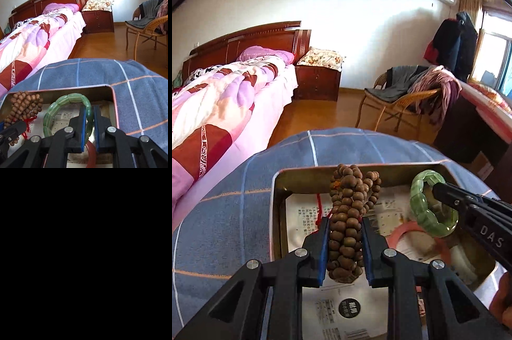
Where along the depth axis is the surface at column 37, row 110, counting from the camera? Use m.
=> ~0.164 metres.
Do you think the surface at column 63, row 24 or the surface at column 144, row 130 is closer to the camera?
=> The surface at column 144, row 130.
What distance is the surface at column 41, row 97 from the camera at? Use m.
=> ~0.171 metres.
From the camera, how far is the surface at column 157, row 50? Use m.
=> ~1.144 metres.
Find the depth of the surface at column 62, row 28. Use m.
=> ~1.064 metres.
